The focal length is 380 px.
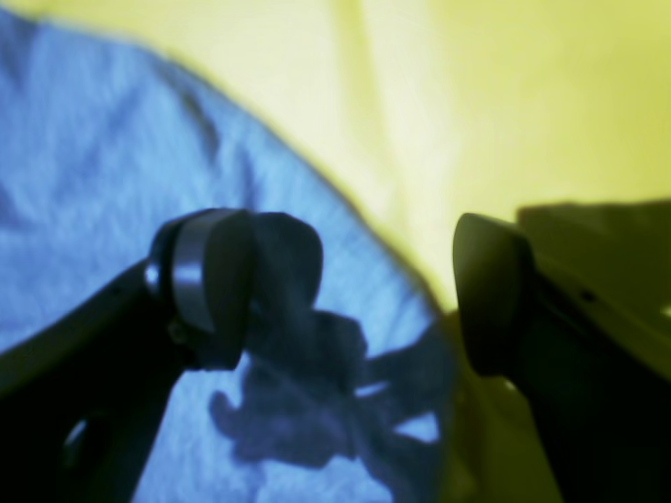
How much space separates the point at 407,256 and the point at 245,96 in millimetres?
95

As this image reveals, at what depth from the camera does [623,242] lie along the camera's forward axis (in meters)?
0.12

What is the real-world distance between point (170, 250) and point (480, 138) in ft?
0.35

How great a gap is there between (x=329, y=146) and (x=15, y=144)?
132 mm

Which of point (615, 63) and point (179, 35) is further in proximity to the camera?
point (179, 35)

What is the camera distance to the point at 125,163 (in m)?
0.15

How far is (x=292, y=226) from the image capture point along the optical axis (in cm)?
13.5

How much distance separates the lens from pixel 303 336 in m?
0.13

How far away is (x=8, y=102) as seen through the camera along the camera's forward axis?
0.17 metres

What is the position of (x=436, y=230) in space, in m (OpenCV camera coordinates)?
(0.035, -0.007, 0.132)

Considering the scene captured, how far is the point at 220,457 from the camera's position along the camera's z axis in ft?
0.43

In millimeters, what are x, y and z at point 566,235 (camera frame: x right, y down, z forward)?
(74, -5, 120)

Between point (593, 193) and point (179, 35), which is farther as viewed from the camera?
point (179, 35)

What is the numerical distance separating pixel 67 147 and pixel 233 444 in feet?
0.44

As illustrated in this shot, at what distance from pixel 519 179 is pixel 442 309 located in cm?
5.1

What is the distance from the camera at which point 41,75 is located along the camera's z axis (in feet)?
0.55

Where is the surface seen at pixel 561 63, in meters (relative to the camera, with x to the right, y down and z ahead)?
(0.077, -0.064, 0.128)

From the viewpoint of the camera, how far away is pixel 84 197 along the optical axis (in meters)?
0.15

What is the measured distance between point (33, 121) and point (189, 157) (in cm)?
7.6

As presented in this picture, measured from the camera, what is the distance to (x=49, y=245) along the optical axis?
0.16 metres
